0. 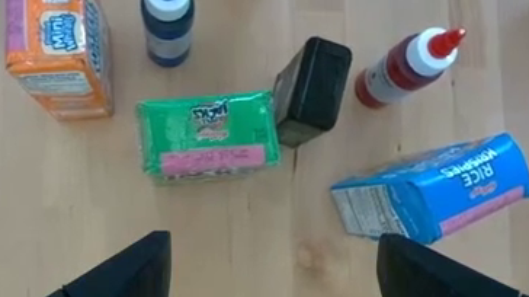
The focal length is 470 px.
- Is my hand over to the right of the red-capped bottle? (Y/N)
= N.
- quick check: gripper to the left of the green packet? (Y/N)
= N.
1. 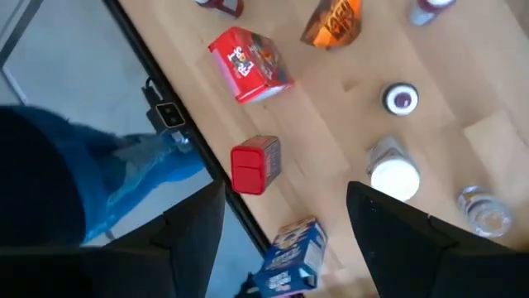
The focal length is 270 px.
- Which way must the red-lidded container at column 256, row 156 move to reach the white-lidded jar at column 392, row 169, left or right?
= right
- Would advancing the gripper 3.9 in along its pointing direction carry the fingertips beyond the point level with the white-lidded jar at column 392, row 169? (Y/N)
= N.
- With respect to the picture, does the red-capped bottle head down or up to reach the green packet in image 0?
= down
